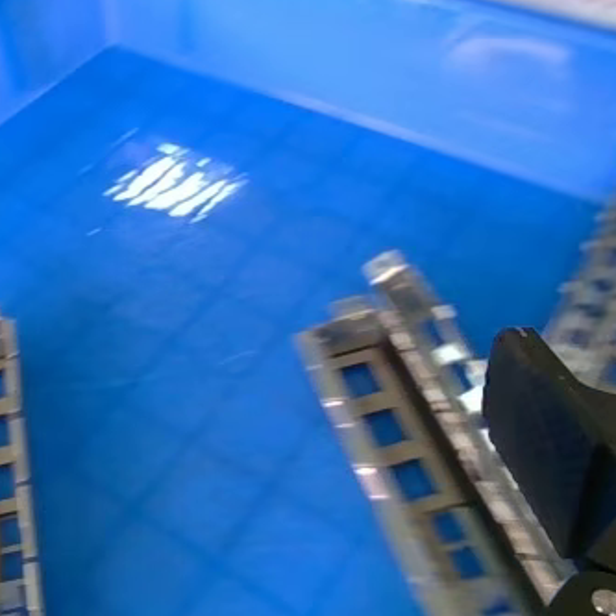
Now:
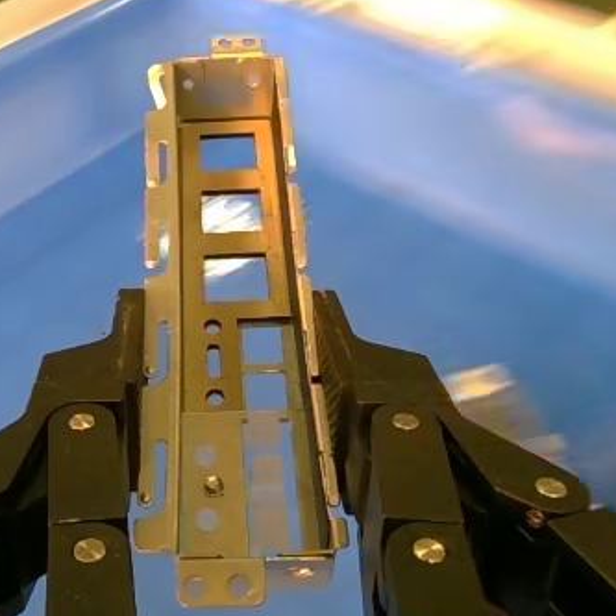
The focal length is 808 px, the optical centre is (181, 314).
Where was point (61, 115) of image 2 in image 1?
out of view
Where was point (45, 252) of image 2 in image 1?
out of view
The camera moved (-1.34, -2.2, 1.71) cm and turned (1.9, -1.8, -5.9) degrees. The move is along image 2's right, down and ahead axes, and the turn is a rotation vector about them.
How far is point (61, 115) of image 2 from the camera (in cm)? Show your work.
In image 1: out of view, so can't triangulate
Depth by eye ≈ 39.3 cm
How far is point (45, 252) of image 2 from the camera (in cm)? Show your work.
In image 1: out of view, so can't triangulate
Depth by eye ≈ 36.1 cm
